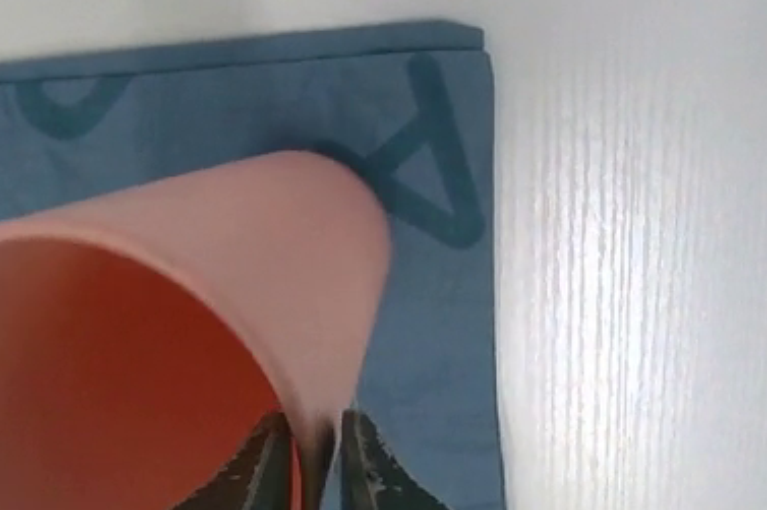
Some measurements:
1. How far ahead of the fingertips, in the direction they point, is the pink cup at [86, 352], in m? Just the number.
0.039
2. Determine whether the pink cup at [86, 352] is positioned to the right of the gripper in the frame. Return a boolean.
false
